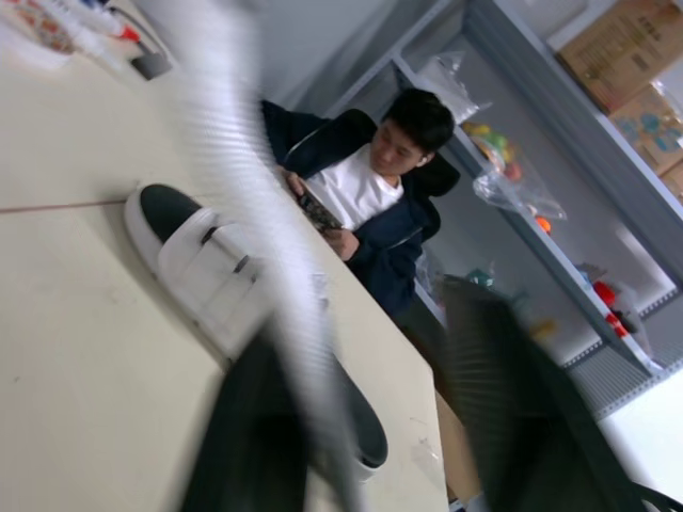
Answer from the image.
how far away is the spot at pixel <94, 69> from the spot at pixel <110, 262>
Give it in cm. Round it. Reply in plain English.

The segment joining the spot at pixel <110, 262> and the spot at pixel <94, 69> has a length of 29 centimeters.

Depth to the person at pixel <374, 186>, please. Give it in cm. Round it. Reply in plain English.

The person at pixel <374, 186> sits 126 centimeters from the camera.

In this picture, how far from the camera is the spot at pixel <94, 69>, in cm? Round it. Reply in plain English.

From the lens, the spot at pixel <94, 69> is about 44 centimeters away.

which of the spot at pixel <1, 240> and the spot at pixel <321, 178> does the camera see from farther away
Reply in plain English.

Between the spot at pixel <1, 240> and the spot at pixel <321, 178>, the more distant from the lens is the spot at pixel <321, 178>.

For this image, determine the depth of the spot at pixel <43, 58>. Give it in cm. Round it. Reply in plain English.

The z-distance from the camera to the spot at pixel <43, 58> is 36 centimeters.

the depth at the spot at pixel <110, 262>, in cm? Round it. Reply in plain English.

The distance from the camera to the spot at pixel <110, 262> is 27 centimeters.

